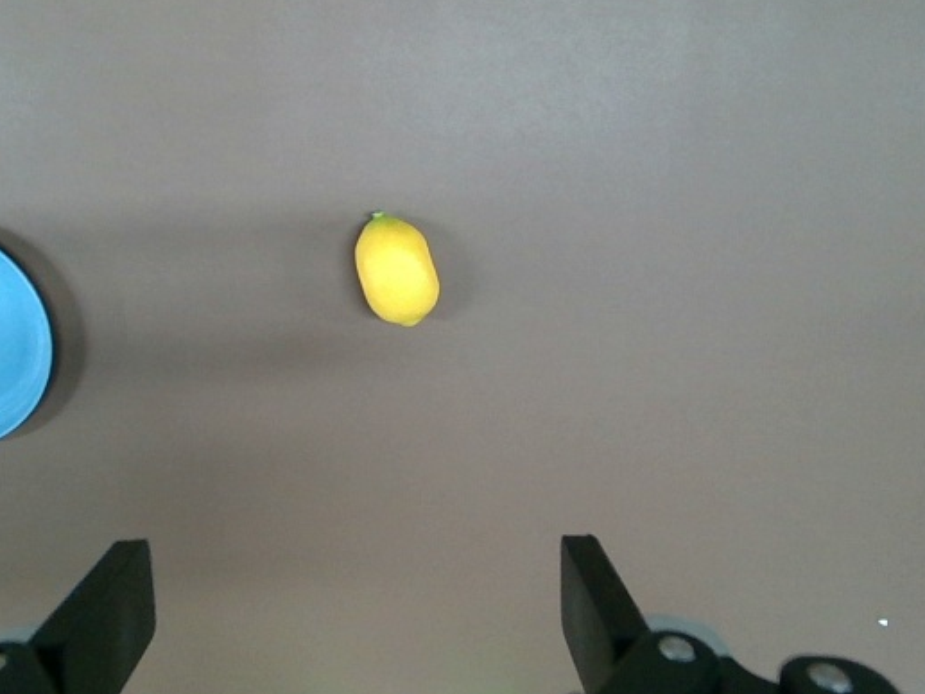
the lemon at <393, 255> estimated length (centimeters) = 9.2
